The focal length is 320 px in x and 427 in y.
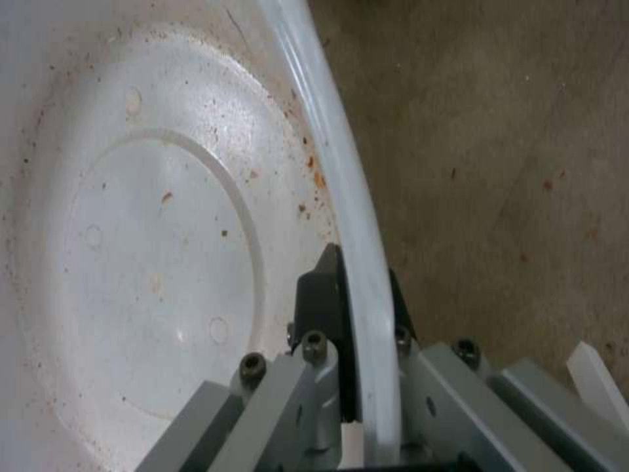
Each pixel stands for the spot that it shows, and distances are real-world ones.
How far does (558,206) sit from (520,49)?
233mm

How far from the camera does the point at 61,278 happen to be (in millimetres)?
175

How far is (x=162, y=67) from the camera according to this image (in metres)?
0.156

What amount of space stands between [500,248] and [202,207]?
65.4 centimetres

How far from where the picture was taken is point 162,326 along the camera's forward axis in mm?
173

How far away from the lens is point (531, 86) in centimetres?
58.8

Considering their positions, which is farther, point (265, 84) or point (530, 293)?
point (530, 293)

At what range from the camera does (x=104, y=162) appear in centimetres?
16.7

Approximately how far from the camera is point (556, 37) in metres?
0.564

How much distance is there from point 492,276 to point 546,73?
303 mm

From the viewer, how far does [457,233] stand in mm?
673

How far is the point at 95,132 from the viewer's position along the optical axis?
16.5 cm

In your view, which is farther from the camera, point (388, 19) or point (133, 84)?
point (388, 19)

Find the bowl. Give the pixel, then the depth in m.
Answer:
(150, 242), 0.169 m

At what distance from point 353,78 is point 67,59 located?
23.93 inches

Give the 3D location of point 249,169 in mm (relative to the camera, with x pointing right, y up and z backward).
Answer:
(-33, 25, -158)

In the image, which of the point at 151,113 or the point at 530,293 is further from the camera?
the point at 530,293

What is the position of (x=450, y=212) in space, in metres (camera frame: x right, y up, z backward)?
(0.283, 0.039, -0.671)
